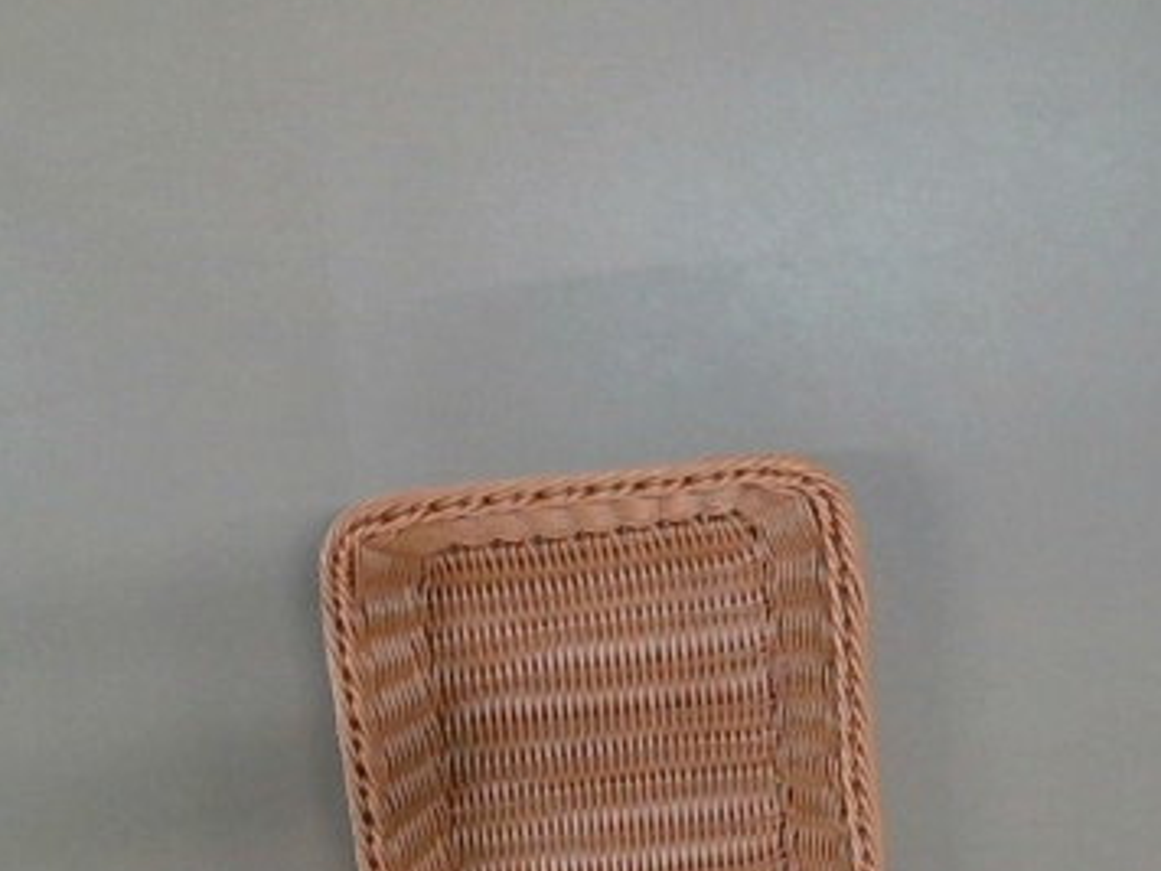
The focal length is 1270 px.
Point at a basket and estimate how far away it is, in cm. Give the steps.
Pixel: (601, 670)
Edge pixels: (361, 850), (874, 798)
Apparent span = √((874 - 361)² + (850 - 798)²) = 516 px
Actual span ≈ 24.1 cm
Depth = focal length · actual span / apparent span = 1270 · 24.1 / 516 = 59.3 cm
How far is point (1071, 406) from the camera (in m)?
0.617
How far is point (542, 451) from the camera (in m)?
0.621
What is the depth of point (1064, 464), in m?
0.620
